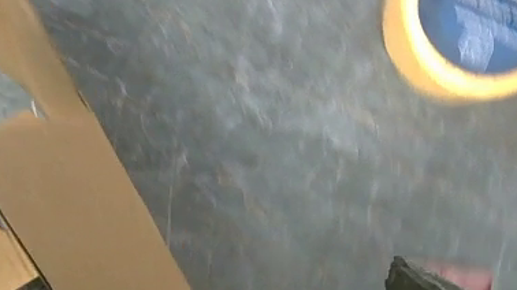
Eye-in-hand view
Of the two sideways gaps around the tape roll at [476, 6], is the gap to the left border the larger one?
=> yes
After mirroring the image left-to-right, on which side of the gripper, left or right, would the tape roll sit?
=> left
